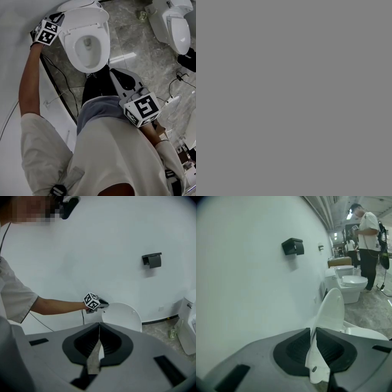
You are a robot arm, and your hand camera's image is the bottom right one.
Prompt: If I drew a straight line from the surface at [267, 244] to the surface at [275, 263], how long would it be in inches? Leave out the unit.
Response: 5.2

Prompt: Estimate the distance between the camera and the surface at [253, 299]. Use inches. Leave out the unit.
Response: 12.4

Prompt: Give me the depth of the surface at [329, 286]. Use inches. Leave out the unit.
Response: 34.9

